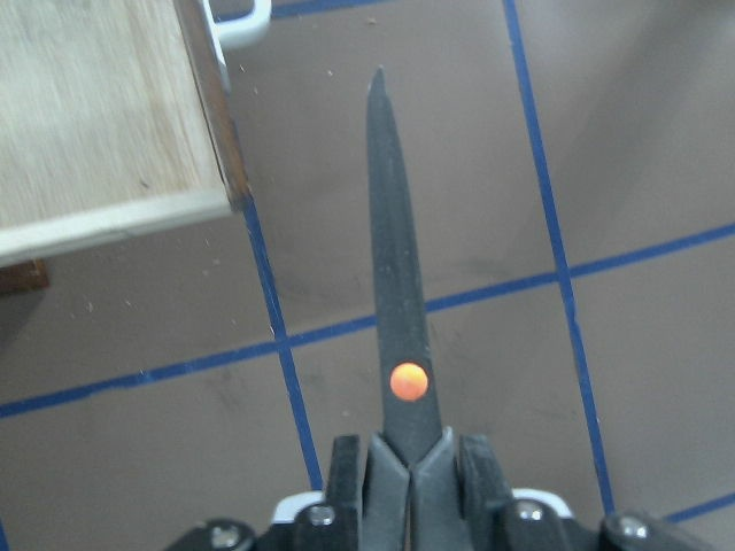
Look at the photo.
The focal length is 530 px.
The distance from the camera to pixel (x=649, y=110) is 45 cm.
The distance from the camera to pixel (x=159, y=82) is 28 cm.
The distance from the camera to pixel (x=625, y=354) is 45 cm.
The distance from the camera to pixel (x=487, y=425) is 44 cm.
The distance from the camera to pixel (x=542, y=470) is 45 cm.
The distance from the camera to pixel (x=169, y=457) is 41 cm.
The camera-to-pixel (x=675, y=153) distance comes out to 45 cm.
